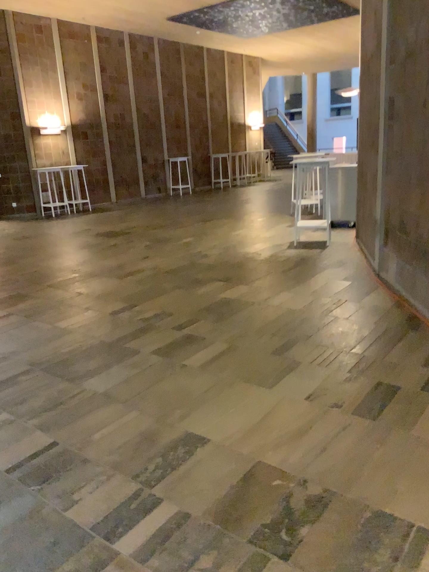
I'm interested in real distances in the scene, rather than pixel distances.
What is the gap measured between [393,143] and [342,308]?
1.67 metres

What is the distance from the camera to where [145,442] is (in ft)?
8.12

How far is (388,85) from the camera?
14.4ft

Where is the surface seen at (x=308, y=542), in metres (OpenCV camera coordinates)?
(0.36, 1.00, 1.80)

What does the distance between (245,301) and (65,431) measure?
7.79 feet

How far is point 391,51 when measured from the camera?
4.24 metres

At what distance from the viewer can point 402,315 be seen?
4.04 metres

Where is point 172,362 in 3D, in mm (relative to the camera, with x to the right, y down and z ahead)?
(-298, 591, 3410)

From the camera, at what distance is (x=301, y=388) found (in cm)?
294

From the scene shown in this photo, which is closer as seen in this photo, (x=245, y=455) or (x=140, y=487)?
(x=140, y=487)

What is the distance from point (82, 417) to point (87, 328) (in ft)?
4.81

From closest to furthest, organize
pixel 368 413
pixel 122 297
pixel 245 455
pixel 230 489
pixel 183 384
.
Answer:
pixel 230 489
pixel 245 455
pixel 368 413
pixel 183 384
pixel 122 297

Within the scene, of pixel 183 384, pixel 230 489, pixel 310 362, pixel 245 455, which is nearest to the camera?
pixel 230 489

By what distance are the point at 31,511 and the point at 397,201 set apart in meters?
4.01

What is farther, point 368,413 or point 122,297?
point 122,297

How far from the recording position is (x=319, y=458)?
89.7 inches

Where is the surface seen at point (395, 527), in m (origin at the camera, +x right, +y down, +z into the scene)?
(0.71, 0.96, 1.85)

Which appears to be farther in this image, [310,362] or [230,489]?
[310,362]

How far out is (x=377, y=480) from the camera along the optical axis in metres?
2.11

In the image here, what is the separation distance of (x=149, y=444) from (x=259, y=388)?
83 centimetres

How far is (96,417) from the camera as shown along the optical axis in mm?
2727

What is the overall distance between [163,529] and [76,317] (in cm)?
279

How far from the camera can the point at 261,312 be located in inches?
169
